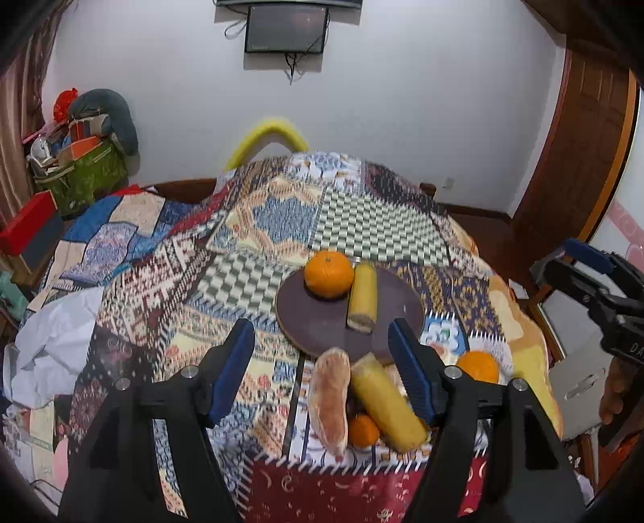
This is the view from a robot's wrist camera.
Edge to edge, the orange at 327,271 spans 0.065 meters.
The range from the camera to the orange at 327,271 is 0.316 meters.
Judging by eye, the dark round plate is 0.294 meters from the camera.
